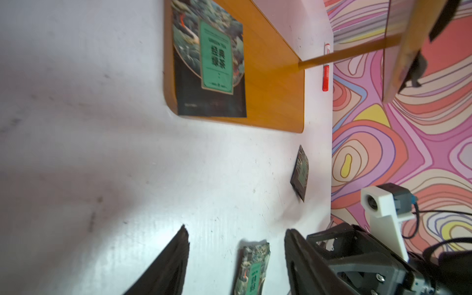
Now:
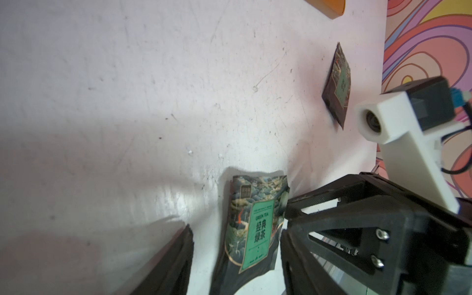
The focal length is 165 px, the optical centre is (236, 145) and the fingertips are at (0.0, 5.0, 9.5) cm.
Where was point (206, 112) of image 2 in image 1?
[230, 212]
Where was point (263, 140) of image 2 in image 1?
[256, 221]
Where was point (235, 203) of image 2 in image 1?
[244, 264]
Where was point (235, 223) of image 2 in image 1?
[242, 277]
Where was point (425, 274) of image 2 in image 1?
out of view
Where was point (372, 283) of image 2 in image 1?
out of view
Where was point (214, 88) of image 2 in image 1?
[235, 197]
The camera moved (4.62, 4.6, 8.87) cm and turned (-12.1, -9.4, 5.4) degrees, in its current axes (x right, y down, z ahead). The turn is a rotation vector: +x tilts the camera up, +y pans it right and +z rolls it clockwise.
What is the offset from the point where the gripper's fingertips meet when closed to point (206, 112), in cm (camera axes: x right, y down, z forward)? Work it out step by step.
Same point in image 1: (230, 212)
Lens distortion: small, but non-square pixels can throw off triangulation
Depth by eye ≈ 9.8 cm
Right of the camera ≈ -1.8 cm
Down from the camera ≈ -1.8 cm
From the fingertips = (right, down, depth) − fingertips = (-1.8, -1.8, 9.8) − (0.0, 5.0, 9.5) = (-1.8, -6.8, 0.3) cm
Would the fingertips close on that exact spot? no
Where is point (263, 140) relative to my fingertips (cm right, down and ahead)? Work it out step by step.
Same point in image 1: (256, 221)
Lens distortion: small, but non-square pixels can throw off triangulation
Depth by eye ≈ 13.6 cm
Right of the camera = (x − centre x) × depth / focal length = (263 − 236) × 13.6 / 165 = 2.2 cm
Down from the camera = (y − centre y) × depth / focal length = (140 − 145) × 13.6 / 165 = -0.4 cm
From the fingertips = (right, down, depth) − fingertips = (2.2, -0.4, 13.6) − (0.0, 5.0, 9.5) = (2.2, -5.4, 4.1) cm
Would the fingertips close on that exact spot? no
